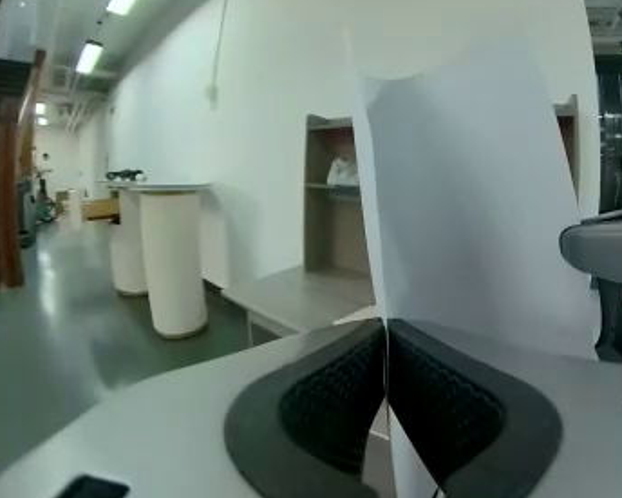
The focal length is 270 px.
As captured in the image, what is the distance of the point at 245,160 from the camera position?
4.845 feet

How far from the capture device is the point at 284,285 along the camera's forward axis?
3.165ft

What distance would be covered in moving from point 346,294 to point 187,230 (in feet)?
2.95

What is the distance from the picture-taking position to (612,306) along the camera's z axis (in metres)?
0.58

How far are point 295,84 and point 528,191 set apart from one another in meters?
1.28

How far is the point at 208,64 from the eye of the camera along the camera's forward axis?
1.67 metres

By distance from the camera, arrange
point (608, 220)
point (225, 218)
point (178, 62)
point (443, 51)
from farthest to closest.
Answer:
point (178, 62)
point (225, 218)
point (443, 51)
point (608, 220)

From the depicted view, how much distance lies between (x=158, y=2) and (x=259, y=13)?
78.18 inches

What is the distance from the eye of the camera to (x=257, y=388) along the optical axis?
6.8cm

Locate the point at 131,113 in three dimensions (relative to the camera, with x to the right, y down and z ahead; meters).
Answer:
(-2.371, -1.554, 3.037)

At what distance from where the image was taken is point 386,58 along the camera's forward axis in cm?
82.8

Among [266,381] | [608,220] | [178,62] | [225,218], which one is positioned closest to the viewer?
[266,381]

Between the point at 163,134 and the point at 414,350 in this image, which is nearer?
the point at 414,350

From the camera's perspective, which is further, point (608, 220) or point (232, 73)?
point (232, 73)

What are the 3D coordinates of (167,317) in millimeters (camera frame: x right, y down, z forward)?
(-710, 353, 1364)

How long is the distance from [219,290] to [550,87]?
200.2 centimetres

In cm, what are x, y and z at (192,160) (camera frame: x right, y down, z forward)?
(-87.4, -59.9, 190.2)

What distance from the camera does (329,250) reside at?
115.5 cm

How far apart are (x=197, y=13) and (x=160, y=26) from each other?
1.11 metres

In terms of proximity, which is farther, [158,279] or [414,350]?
[158,279]

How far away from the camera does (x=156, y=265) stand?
1.32 meters

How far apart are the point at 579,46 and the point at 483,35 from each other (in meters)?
0.31

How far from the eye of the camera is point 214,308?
1.72 metres
